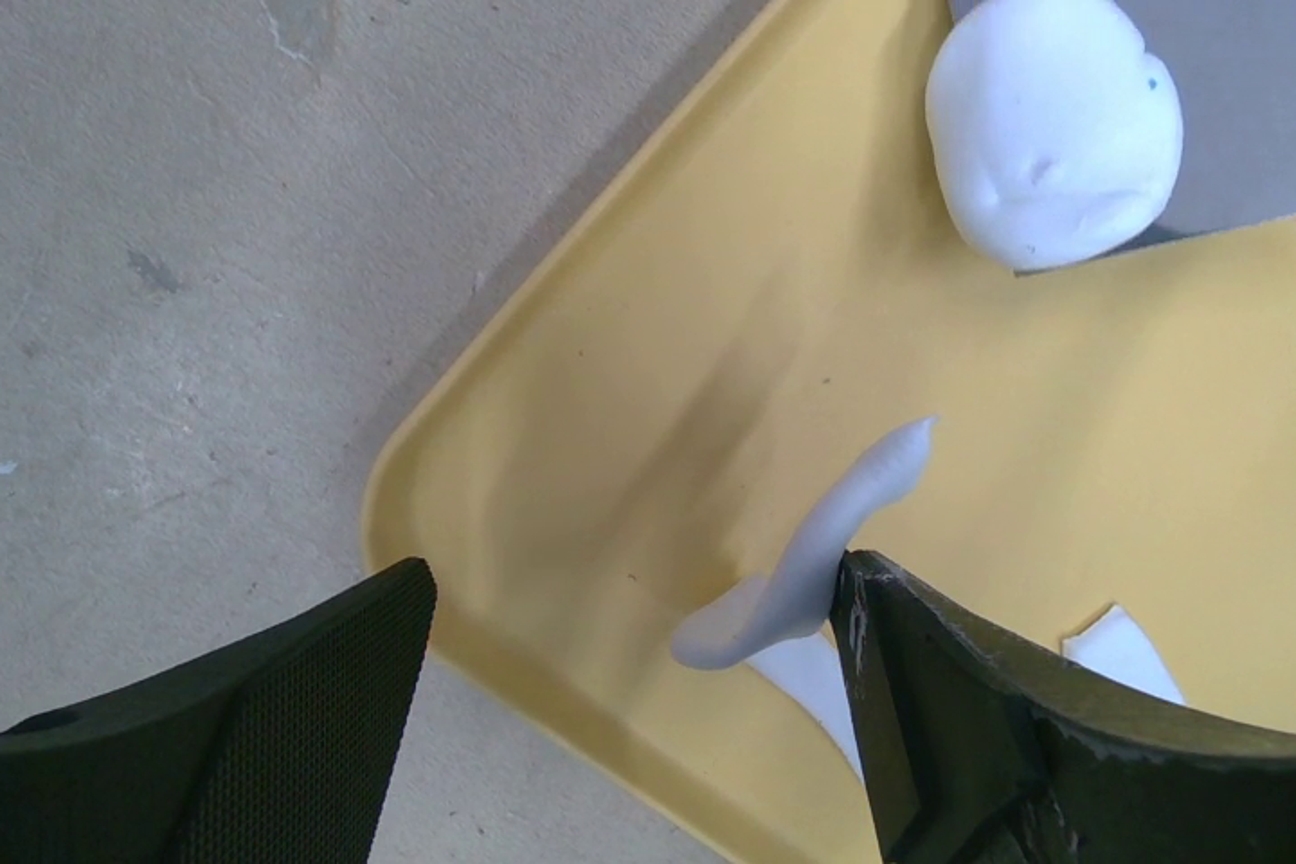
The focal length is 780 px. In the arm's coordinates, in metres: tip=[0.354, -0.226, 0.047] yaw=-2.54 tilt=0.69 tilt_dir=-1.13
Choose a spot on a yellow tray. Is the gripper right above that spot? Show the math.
Yellow tray: at (1178, 387)
Where the gripper would land: (630, 518)
Offset right in the picture: about 0.143 m
Offset up in the picture: about 0.029 m
Picture right, in the arm's axes = (cos(yaw), sin(yaw)) = (cos(-2.54), sin(-2.54)) = (-0.824, -0.566)
Picture up, in the arm's axes = (-sin(yaw), cos(yaw)) = (0.566, -0.824)
Move = offset right * picture right + offset up * picture up = 0.143 * (-0.824, -0.566) + 0.029 * (0.566, -0.824) = (-0.101, -0.105) m
Target = tip + move = (0.354, -0.226) + (-0.101, -0.105) = (0.253, -0.331) m
Length of the move = sqrt((-0.101)^2 + (-0.105)^2) = 0.146 m
Lined up (within 0.02 m)? 0.146 >= 0.02, so no
